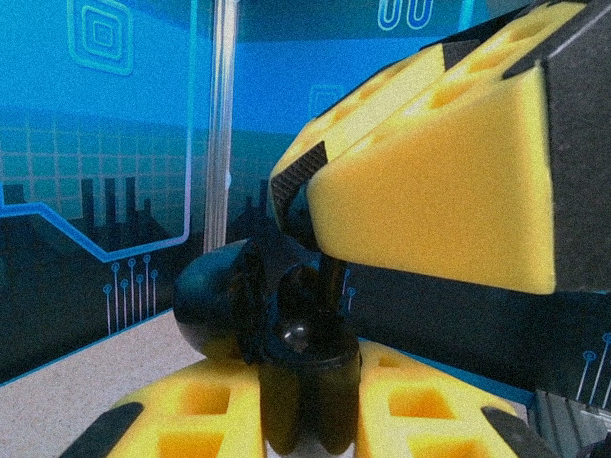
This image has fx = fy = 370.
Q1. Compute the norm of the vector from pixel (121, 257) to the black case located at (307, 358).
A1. 74.5 centimeters

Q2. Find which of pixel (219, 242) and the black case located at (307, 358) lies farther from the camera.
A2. pixel (219, 242)

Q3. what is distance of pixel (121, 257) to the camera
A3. 72.0 centimeters

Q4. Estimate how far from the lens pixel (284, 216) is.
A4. 8.0 centimeters

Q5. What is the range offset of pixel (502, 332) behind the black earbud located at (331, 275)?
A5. 58.8 centimeters

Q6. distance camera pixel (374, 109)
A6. 8.9 centimeters

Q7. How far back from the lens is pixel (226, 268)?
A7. 7.4 centimeters

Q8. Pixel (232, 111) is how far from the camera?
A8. 86.2 centimeters

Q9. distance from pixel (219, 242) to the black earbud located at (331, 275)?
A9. 86.4 centimeters

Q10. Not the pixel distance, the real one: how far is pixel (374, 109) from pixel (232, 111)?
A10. 83.2 centimeters

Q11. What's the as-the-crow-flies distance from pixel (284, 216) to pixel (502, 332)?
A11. 72.0 centimeters

